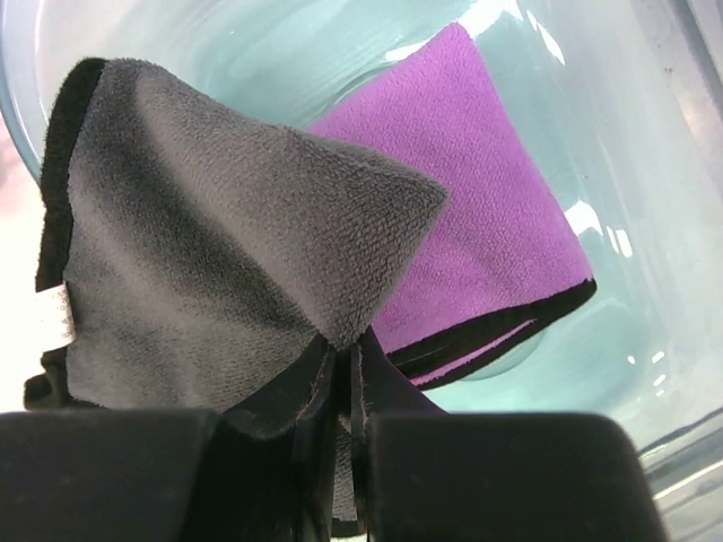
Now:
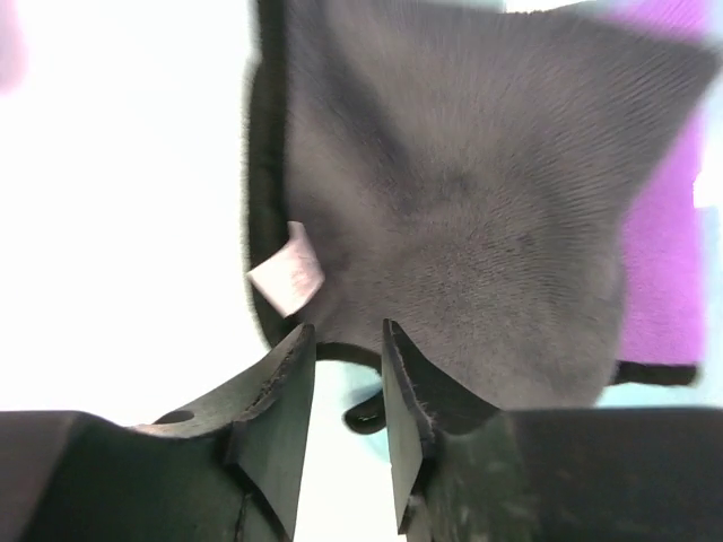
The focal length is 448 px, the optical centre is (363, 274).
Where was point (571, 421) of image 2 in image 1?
on the gripper
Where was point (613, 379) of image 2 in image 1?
[533, 328]
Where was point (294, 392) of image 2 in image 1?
on the gripper
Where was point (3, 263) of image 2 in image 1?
out of view
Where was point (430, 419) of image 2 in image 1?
on the gripper
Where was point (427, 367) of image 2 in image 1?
on the gripper
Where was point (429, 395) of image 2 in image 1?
on the gripper
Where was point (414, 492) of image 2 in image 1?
on the gripper
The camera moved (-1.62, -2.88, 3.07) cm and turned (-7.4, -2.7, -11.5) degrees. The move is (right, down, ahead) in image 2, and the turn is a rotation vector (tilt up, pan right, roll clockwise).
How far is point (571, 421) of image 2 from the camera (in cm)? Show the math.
In image 1: it moves with the camera, so can't triangulate
Depth ≈ 3.3 cm
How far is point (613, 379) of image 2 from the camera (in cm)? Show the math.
In image 1: (533, 328)
Lens distortion: small
Corrected for the turn = (533, 328) rotated by (7.4, 2.7, 11.5) degrees = (547, 306)
Disparity in y = 306 - 379 = -73 px
Pixels from centre = 306 - 274 = 32 px
Depth = (focal length × move down - pixels from centre × move ahead) / disparity = (448 × (-2.88) - 32 × 3.07) / (-73) = (-1290.24 - 98.24) / (-73) = -1388.48 / (-73) = 19.0 cm
